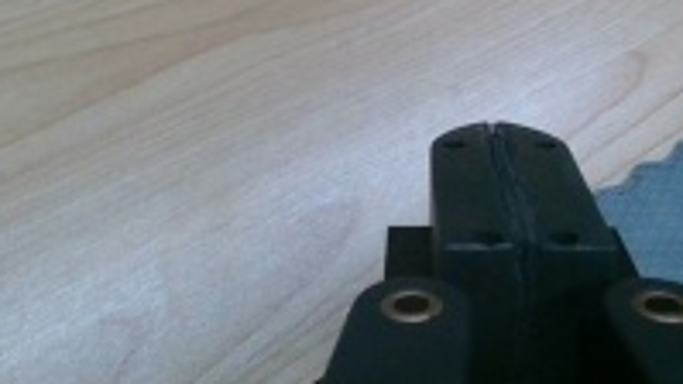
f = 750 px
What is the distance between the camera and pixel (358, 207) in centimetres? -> 16.5 cm
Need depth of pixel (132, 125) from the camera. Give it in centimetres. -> 17.2 cm
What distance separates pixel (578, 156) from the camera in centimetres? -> 17.0 cm
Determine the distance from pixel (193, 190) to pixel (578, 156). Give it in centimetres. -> 8.8 cm
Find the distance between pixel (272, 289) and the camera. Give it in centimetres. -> 15.8 cm
